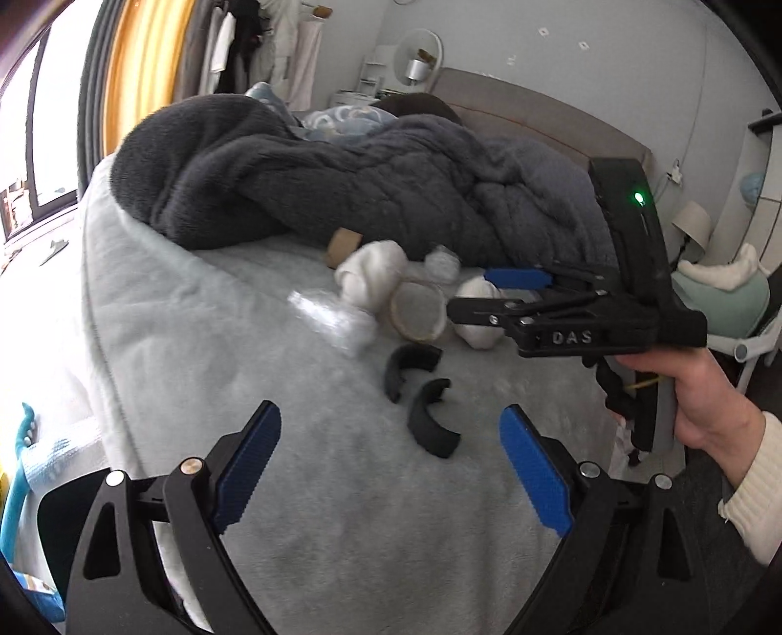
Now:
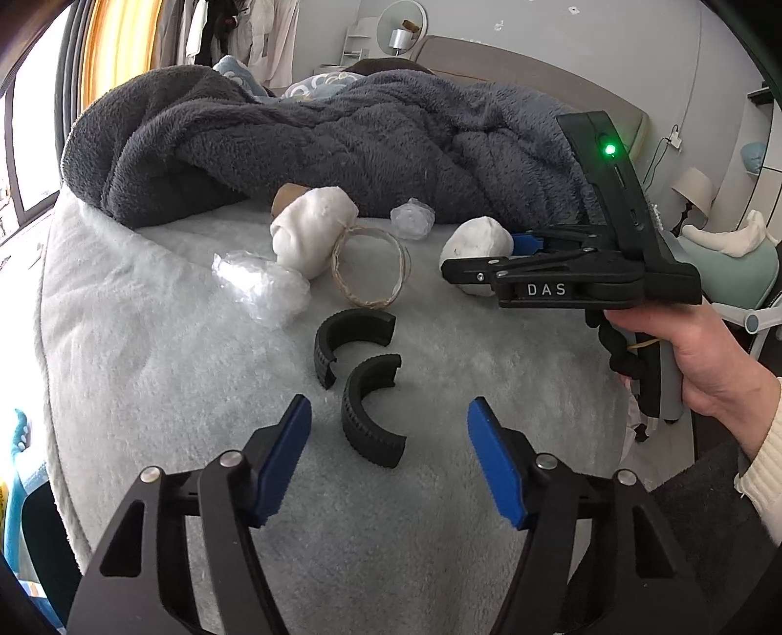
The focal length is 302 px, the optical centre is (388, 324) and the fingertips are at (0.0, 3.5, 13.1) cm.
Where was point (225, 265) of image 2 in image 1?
[306, 301]
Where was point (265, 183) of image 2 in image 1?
[318, 224]
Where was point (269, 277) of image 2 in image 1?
[350, 316]
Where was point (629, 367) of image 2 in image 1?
[624, 406]
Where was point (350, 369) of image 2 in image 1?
[414, 389]
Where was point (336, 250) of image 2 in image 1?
[395, 296]
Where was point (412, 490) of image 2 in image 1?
[460, 474]
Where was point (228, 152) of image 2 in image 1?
[289, 193]
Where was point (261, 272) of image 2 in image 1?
[342, 311]
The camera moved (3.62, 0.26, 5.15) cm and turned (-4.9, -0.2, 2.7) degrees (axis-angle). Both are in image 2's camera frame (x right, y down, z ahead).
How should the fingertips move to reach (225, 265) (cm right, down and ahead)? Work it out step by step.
Same point in image 1: (306, 301)
Lens distortion: too large to triangulate
Depth: about 15.8 cm
Right of the camera: about -9.7 cm
Down from the camera: about -3.5 cm
Offset = (right, down, depth) - fingertips = (-9.7, -3.5, 15.8) - (0.0, 3.5, 13.1) = (-9.7, -7.0, 2.7) cm
Would the fingertips close on that exact spot? no
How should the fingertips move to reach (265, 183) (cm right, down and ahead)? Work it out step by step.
Same point in image 1: (318, 224)
Lens distortion: too large to triangulate
Depth: about 24.3 cm
Right of the camera: about -11.5 cm
Down from the camera: about -13.2 cm
Offset = (right, down, depth) - fingertips = (-11.5, -13.2, 24.3) - (0.0, 3.5, 13.1) = (-11.5, -16.7, 11.2) cm
Would the fingertips close on that exact spot? no
